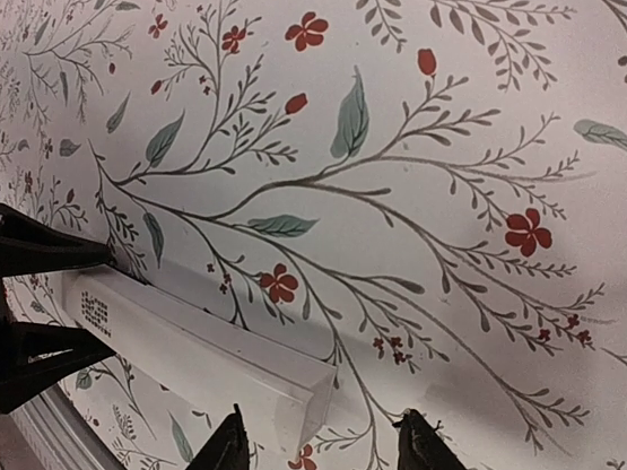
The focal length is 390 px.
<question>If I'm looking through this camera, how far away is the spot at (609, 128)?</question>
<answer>8.8 cm</answer>
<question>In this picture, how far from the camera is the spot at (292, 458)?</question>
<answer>11.2 cm</answer>
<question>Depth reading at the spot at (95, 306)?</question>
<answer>15.8 cm</answer>
